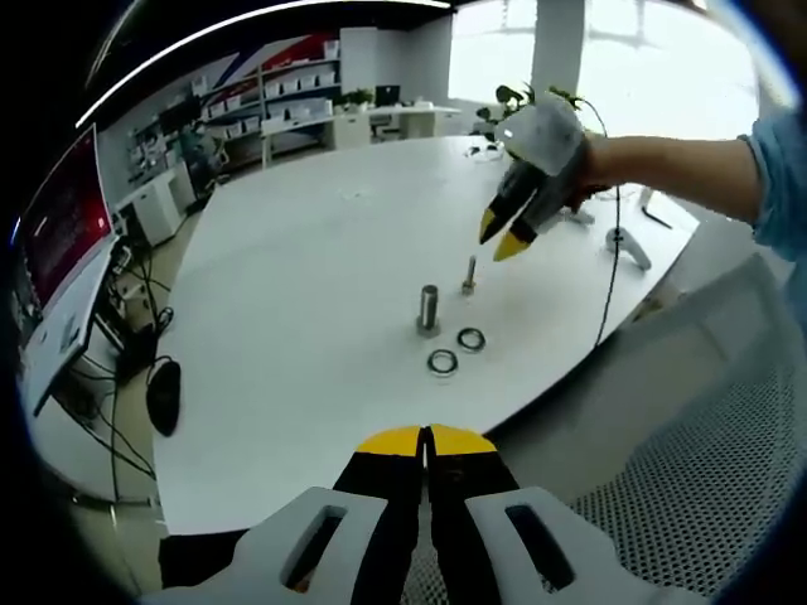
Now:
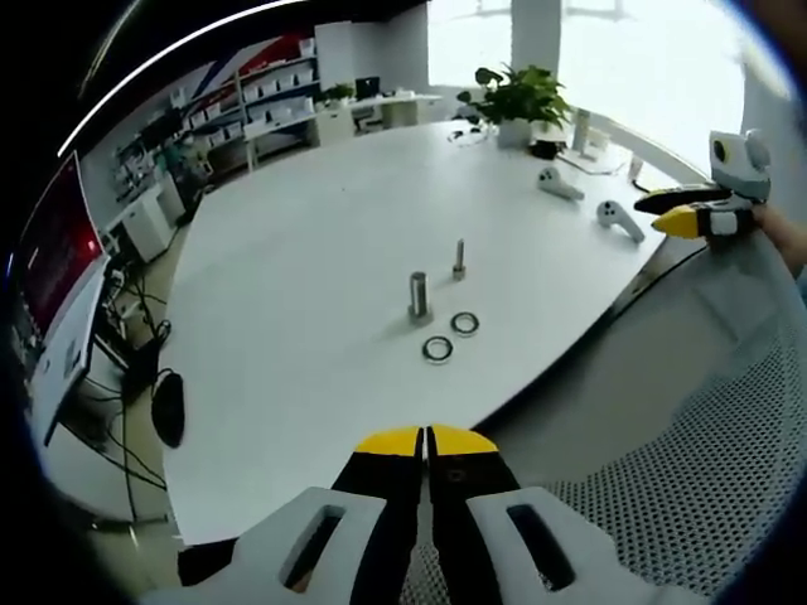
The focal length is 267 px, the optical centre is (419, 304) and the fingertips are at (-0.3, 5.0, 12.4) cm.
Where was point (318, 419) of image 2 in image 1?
[317, 421]
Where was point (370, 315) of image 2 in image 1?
[376, 323]
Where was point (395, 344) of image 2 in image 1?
[400, 354]
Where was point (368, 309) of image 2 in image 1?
[376, 317]
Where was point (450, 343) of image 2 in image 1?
[455, 357]
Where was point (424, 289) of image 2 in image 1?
[435, 302]
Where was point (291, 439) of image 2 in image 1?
[289, 439]
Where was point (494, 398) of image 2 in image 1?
[495, 416]
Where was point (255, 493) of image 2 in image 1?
[248, 490]
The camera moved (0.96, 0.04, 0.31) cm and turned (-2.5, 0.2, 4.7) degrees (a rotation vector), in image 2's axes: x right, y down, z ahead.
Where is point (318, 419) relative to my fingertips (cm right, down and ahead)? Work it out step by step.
In image 1: (317, 421)
Lens distortion: too large to triangulate
Estimated depth ≈ 25.4 cm
Right of the camera ≈ -10.8 cm
Down from the camera ≈ 12.3 cm
From the fingertips = (right, down, depth) − fingertips = (-10.8, 12.3, 25.4) − (-0.3, 5.0, 12.4) = (-10.5, 7.3, 13.0) cm
Between the fingers? no
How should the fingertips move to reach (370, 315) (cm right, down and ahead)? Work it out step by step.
In image 1: (376, 323)
Lens distortion: small
With the camera's turn undone = (376, 323) rotated by (2.5, -0.2, -4.7) degrees = (376, 315)
Parallax in x = 376 − 370 = 6 px, too small to triangulate
Estimated depth ≈ 34.4 cm
Right of the camera = (x − centre x) × depth ÷ focal length = (370 − 419) × 34.4 ÷ 267 = -6.3 cm
Down from the camera = (y − centre y) × depth ÷ focal length = (315 − 304) × 34.4 ÷ 267 = 1.4 cm
From the fingertips = (right, down, depth) − fingertips = (-6.3, 1.4, 34.4) − (-0.3, 5.0, 12.4) = (-6.0, -3.6, 22.0) cm
Between the fingers? no
